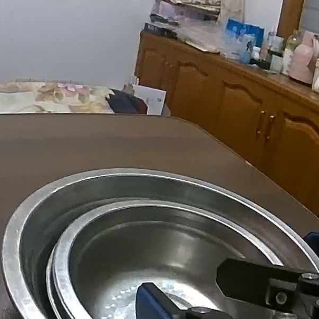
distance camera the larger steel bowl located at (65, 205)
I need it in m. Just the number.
0.20

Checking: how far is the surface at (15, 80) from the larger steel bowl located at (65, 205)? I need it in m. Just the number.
2.06

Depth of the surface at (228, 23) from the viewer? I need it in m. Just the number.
2.05

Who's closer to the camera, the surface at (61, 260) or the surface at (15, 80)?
surface at (61, 260)

